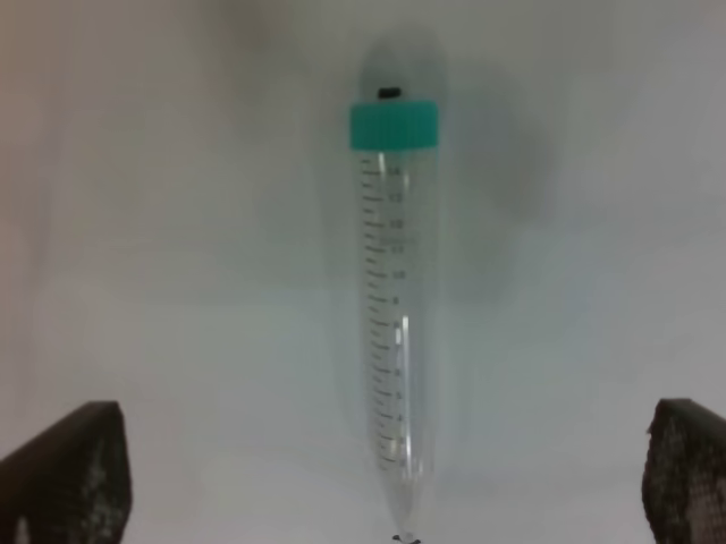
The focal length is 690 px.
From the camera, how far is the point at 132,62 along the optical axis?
17.3cm

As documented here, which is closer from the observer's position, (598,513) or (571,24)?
(571,24)

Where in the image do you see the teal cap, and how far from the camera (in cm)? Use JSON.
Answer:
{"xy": [391, 126], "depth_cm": 15.9}

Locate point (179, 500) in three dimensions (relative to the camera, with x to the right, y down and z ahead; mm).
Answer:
(-53, 65, 197)

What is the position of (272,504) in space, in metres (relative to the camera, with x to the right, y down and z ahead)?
(-0.026, 0.066, 0.196)

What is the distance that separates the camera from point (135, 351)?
189 millimetres

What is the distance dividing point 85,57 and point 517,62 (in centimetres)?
10.7

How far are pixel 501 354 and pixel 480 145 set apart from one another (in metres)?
0.055

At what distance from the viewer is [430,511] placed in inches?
7.65

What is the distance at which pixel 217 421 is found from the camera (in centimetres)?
19.2

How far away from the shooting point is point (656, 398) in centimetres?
18.4

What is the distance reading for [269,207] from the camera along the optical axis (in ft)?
0.587

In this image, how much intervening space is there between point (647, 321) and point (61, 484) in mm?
144

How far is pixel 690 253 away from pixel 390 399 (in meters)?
0.086

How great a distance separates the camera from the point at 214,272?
0.601 feet

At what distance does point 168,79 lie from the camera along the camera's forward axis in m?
0.174
